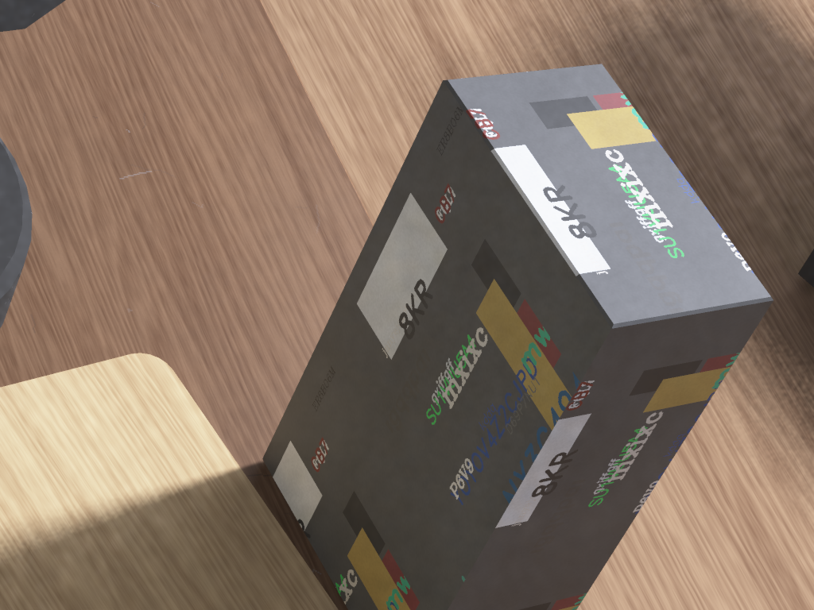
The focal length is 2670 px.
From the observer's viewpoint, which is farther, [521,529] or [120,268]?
[120,268]

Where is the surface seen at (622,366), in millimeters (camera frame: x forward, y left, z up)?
(716, -58, -17)

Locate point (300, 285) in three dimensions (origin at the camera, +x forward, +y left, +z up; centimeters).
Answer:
(91.9, 3.7, 0.7)

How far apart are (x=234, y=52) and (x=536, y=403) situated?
0.309 metres

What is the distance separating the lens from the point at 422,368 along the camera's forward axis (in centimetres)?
77.3

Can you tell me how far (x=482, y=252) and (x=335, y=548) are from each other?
13.1cm

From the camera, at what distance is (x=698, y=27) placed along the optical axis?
8.719ft

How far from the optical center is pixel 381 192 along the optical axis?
7.594 feet

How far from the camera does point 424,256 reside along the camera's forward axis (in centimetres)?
76.4

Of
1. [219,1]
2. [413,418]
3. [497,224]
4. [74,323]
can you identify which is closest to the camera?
[497,224]

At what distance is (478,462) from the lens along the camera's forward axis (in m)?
0.756

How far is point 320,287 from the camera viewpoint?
3.026 feet

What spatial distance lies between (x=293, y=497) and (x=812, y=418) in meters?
1.514

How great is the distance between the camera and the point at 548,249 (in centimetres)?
71.5

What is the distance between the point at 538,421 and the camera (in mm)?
729

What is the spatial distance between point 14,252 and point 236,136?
0.492 ft

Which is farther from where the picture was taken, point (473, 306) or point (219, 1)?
point (219, 1)
